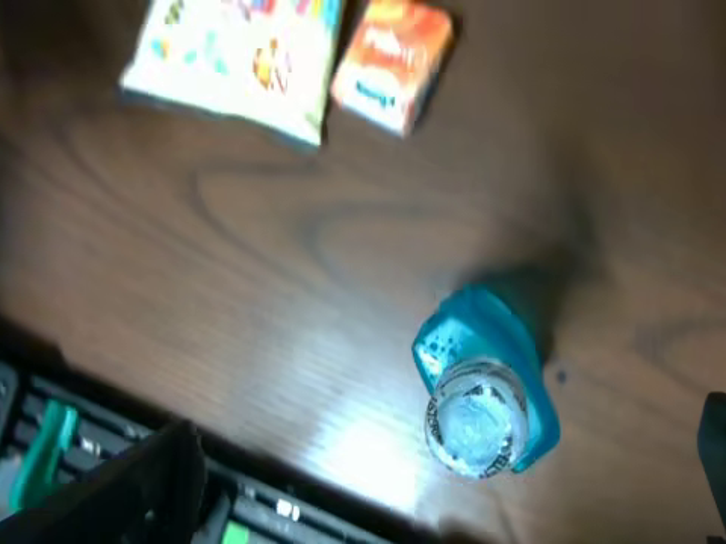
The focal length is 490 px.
Check whether the small orange tissue pack located at (403, 35) sits less than 40 cm away from the jaw tips. Answer yes or no. -> yes
the depth at the teal Listerine bottle located at (490, 413)? In cm, please. -> 14.7 cm
Which side of the fingers is the teal Listerine bottle located at (490, 413) on, and how far over? In cm, please. -> 1.7 cm right
